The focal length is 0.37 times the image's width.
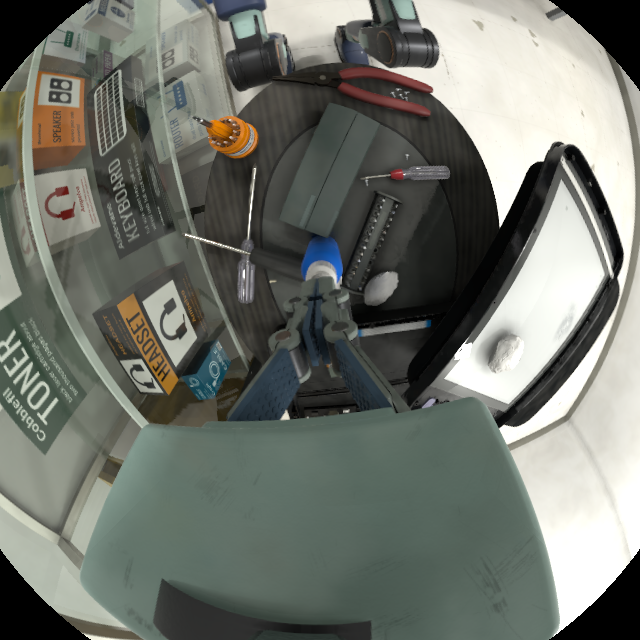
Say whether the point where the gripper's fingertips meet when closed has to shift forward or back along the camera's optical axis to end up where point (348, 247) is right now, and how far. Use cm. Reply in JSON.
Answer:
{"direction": "forward", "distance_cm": 14.9}

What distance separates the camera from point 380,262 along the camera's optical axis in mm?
328

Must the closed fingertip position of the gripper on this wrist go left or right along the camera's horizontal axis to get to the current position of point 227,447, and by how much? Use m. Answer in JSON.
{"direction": "left", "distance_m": 0.020}

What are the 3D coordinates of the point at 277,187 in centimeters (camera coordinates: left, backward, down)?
(5.7, -27.8, -17.6)

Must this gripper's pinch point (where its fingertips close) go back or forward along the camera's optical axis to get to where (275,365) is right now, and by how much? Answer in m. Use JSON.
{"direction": "back", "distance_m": 0.073}

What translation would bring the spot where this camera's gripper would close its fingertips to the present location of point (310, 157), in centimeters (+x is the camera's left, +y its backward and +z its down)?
(1.1, -5.7, -17.3)

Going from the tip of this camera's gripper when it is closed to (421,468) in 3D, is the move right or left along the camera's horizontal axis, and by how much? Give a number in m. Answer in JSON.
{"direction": "right", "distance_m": 0.017}

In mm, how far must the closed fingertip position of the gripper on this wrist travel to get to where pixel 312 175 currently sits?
167

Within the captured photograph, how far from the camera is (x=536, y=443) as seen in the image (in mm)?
1448

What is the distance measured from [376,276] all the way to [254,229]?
18.6 centimetres

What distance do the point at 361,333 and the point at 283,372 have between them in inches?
11.54

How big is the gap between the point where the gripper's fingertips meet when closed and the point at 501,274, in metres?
0.191

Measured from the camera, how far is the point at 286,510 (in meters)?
0.031

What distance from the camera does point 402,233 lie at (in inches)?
12.00

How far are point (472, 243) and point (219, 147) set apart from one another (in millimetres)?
375

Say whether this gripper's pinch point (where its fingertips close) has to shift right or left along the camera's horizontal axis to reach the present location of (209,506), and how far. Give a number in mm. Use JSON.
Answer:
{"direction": "left", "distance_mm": 21}

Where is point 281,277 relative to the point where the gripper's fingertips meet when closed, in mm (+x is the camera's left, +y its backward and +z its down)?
(57, -174, -50)

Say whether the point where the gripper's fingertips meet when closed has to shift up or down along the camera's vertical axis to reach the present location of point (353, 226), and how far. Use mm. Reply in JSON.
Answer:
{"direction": "up", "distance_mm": 114}

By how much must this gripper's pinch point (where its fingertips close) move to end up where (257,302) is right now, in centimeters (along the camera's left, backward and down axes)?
(9.9, -19.5, -1.5)

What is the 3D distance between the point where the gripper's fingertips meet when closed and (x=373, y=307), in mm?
212
